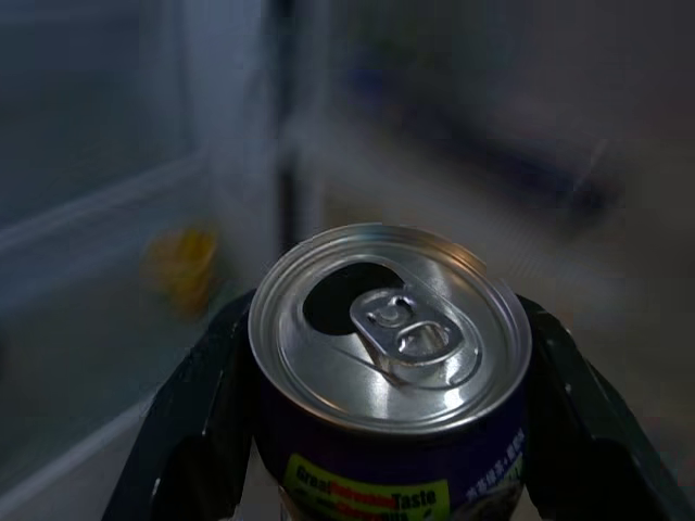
Is the can @ (390,363) more distant from the camera than 3cm? Answer yes or no. Answer: Yes
For this image, determine the depth of pixel (261,371). Answer: 7cm
From the camera, how far is pixel (528,348)? Answer: 7cm
Depth estimate for pixel (470,364), please. Answer: 7cm
